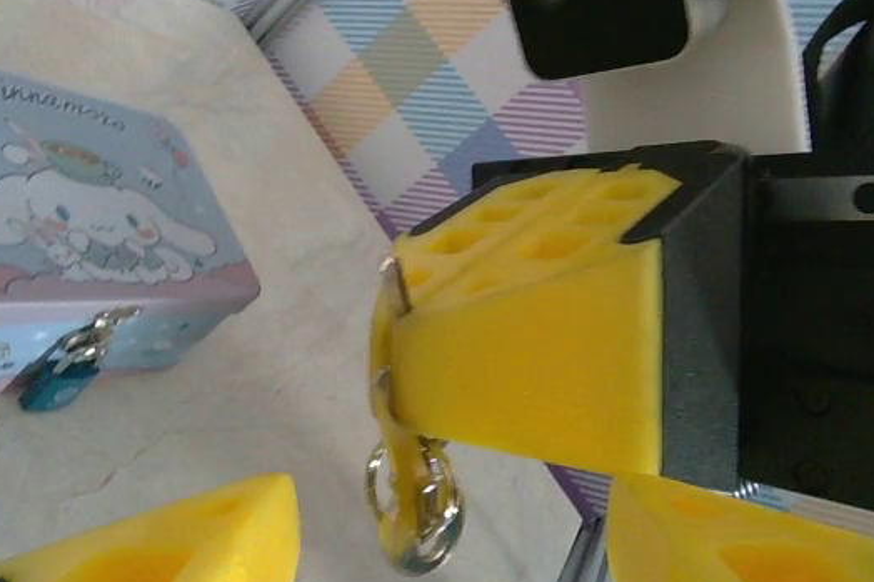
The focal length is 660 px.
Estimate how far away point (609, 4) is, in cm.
13.6
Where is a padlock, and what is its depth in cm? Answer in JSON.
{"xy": [50, 386], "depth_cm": 28.2}
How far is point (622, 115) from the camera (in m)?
0.157
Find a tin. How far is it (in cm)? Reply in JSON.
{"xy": [75, 234], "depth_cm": 27.2}
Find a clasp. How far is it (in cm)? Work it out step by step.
Location: (92, 339)
Opposite edges: (54, 369), (138, 308)
Apparent size = sqrt((138 - 54)**2 + (369 - 308)**2) = 104 px
True size ~ 4.3 cm
Distance = focal length * true size / apparent size = 660 * 4.3 / 104 = 27.3 cm
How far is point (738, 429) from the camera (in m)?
0.131
